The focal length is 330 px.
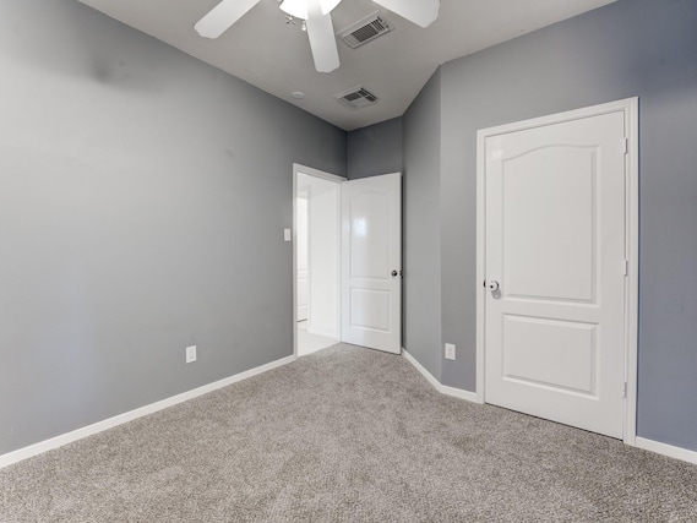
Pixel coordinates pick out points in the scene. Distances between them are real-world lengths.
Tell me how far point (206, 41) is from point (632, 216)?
297cm

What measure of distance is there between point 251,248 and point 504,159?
2164 millimetres

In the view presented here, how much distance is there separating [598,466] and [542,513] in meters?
0.58

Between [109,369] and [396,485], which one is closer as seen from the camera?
[396,485]

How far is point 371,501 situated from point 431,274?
72.7 inches

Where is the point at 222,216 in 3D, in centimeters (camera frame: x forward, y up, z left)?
(278, 38, 106)

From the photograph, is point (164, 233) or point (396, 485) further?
point (164, 233)

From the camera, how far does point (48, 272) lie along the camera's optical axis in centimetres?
189

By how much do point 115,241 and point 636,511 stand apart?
311 centimetres

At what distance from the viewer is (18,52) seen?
1.77 meters

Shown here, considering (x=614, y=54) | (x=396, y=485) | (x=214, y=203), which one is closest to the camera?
(x=396, y=485)

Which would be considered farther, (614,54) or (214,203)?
(214,203)

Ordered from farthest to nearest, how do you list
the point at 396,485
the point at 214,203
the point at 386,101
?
1. the point at 386,101
2. the point at 214,203
3. the point at 396,485

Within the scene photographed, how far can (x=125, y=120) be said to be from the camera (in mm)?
2200

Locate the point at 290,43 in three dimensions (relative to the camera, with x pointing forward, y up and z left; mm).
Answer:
(2385, 1558, 414)

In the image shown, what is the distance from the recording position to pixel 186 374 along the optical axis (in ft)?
8.40

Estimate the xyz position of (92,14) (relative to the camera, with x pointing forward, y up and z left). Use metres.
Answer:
(2.03, 1.52, 1.58)

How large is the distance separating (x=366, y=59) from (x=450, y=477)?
9.25 ft

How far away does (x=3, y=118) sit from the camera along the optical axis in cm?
173

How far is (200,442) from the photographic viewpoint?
1.99 metres

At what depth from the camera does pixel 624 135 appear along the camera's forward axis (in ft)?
6.49

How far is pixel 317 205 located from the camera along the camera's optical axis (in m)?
4.55

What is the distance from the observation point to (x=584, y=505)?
59.4 inches
